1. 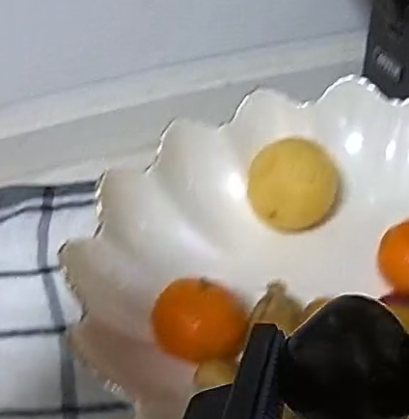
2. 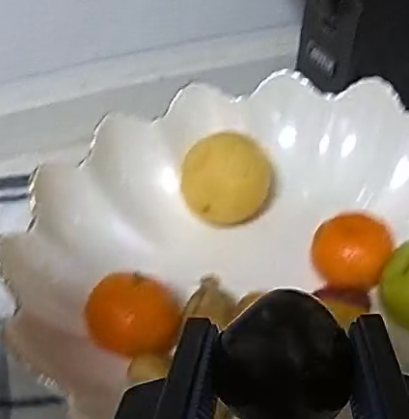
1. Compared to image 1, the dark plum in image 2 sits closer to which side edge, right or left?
Left.
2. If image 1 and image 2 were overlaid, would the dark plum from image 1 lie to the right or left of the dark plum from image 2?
Right.
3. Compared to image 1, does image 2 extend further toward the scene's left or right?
Right.
